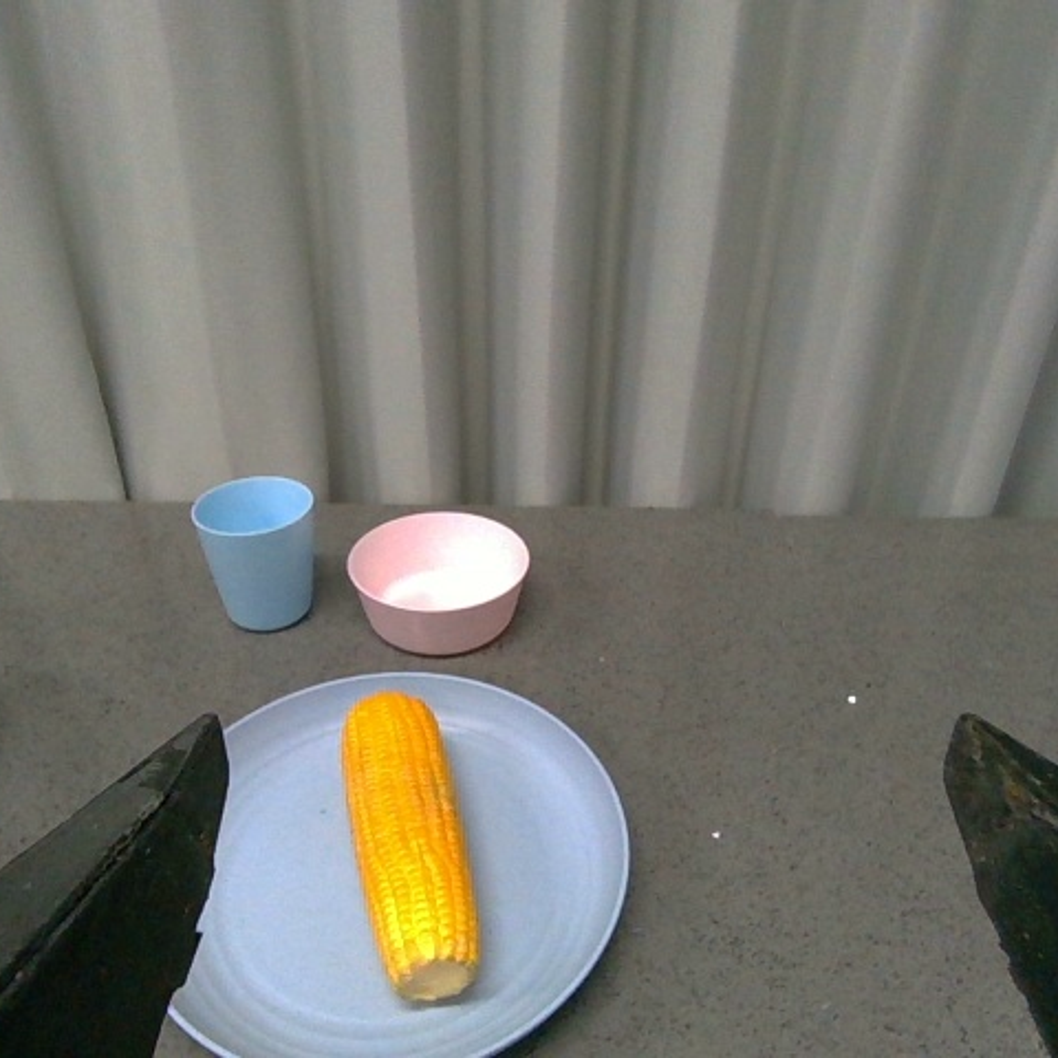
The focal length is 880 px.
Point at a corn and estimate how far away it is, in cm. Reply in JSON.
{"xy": [404, 821], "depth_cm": 38.4}
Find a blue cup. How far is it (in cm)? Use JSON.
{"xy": [278, 549], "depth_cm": 54.8}
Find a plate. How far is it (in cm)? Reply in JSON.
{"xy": [287, 981], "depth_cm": 36.2}
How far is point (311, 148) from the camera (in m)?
0.62
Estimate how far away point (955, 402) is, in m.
0.69
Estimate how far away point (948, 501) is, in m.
0.72
